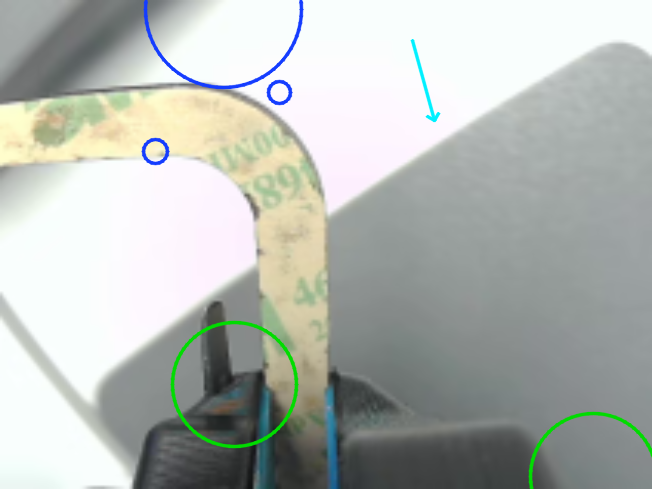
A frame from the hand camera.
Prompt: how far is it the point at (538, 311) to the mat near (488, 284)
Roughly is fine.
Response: roughly 2 centimeters

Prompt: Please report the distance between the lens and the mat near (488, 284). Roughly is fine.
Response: roughly 23 centimeters

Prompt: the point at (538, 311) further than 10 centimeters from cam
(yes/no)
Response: yes

